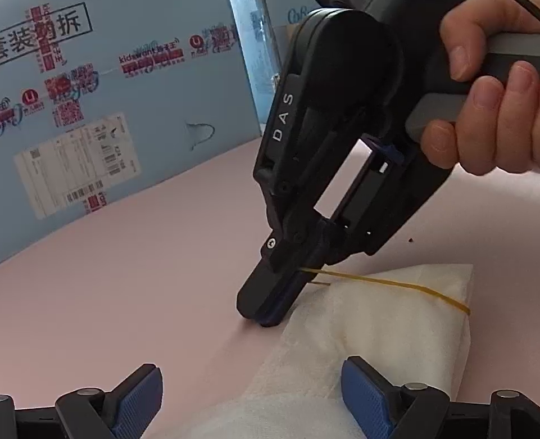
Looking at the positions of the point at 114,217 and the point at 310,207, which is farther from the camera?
the point at 114,217

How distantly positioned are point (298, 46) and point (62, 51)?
330 millimetres

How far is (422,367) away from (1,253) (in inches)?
16.10

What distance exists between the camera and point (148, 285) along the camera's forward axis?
0.267 metres

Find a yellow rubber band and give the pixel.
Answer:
(417, 287)

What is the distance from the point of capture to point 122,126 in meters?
0.431

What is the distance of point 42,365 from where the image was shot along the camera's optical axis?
0.209 m

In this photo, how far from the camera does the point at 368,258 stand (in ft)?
0.789

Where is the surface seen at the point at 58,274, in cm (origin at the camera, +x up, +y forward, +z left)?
(-4.2, 31.3, 17.5)

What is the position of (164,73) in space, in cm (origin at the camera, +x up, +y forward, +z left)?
(16.7, 44.5, 11.6)

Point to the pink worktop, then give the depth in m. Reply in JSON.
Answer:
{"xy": [153, 275], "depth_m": 0.279}

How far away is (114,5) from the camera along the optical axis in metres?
0.391

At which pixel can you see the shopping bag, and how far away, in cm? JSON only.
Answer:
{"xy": [372, 331], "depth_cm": 16.1}

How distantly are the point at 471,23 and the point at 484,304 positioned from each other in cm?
12.8

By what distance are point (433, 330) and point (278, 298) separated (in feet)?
0.254

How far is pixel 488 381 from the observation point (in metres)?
0.139

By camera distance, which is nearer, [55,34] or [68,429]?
[68,429]

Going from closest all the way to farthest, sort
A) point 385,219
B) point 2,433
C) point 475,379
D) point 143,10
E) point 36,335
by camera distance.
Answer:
point 2,433, point 475,379, point 385,219, point 36,335, point 143,10

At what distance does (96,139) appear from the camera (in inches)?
16.42

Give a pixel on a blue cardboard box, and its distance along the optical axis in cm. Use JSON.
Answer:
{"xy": [40, 107], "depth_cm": 37.2}

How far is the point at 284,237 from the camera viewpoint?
184 millimetres
